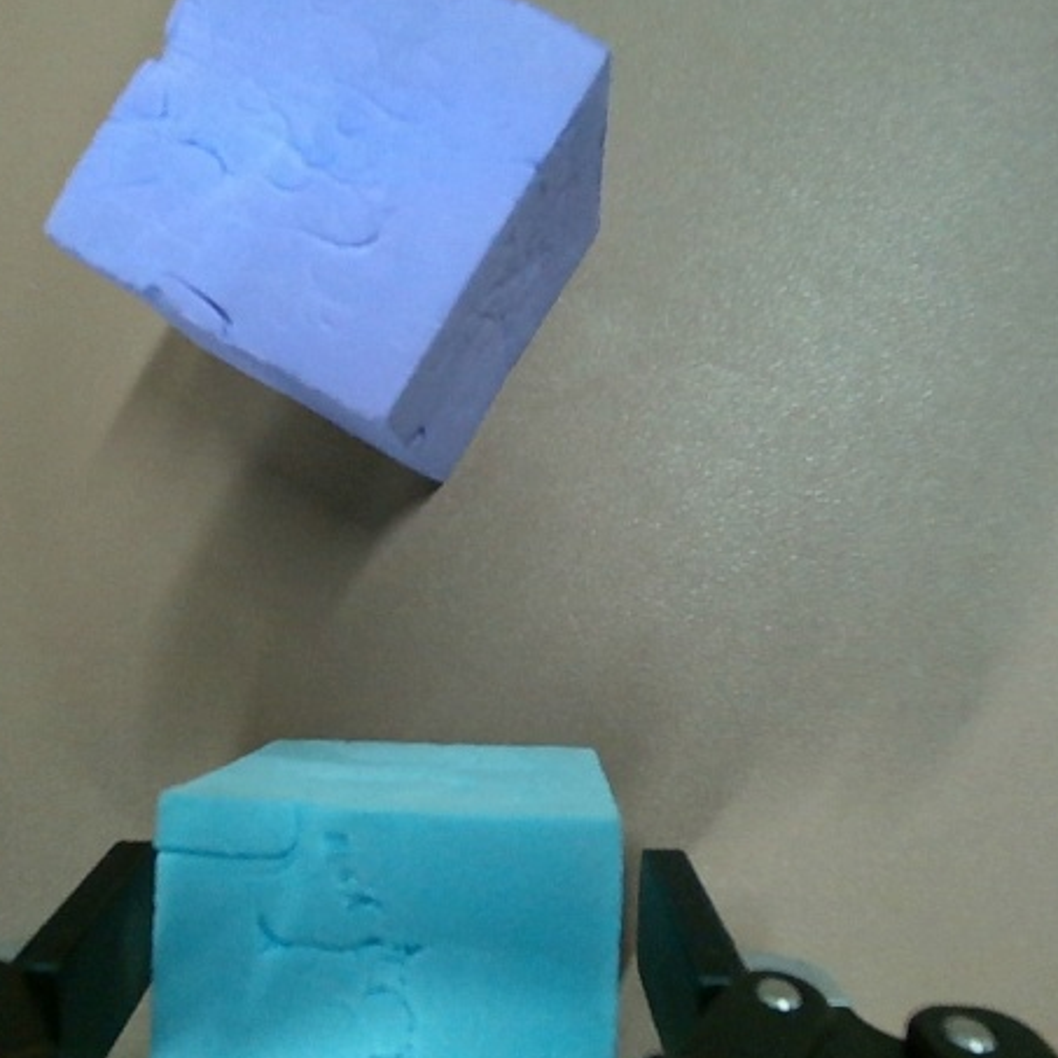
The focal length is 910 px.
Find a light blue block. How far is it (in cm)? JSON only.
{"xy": [391, 919], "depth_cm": 11.5}
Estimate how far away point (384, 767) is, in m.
0.149
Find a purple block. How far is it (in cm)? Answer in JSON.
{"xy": [344, 183], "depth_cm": 12.3}
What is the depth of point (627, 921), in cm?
17.0
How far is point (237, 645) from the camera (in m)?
0.181
